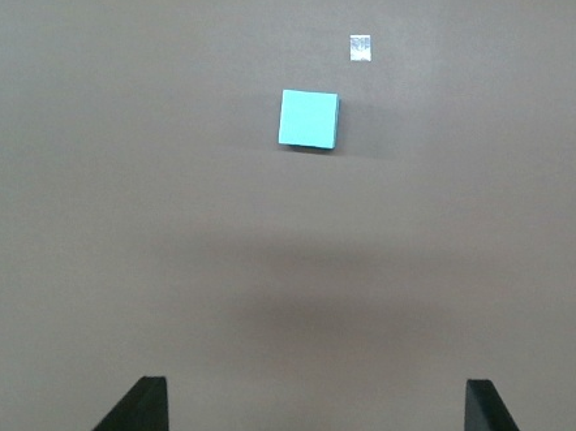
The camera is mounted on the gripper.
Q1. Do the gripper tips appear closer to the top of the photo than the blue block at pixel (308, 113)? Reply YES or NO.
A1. NO

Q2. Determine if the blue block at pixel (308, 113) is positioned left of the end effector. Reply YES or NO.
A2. YES

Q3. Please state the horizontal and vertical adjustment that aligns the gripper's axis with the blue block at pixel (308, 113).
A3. left 3.7 cm, up 12.1 cm

